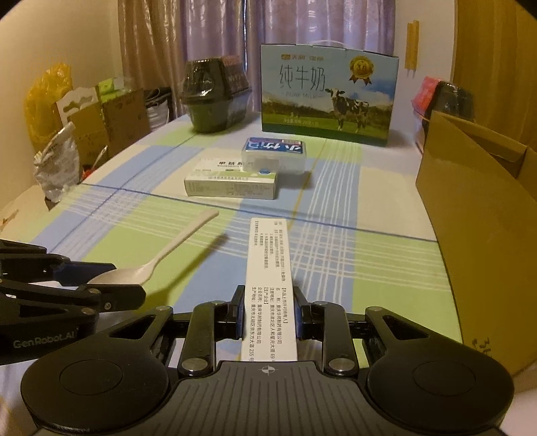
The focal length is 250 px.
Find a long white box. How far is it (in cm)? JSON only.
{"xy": [270, 284], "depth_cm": 12.4}
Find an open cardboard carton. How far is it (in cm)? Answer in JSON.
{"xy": [477, 214], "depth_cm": 16.7}
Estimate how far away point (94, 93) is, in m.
1.082
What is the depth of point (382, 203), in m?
0.316
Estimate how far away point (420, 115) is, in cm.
41.6
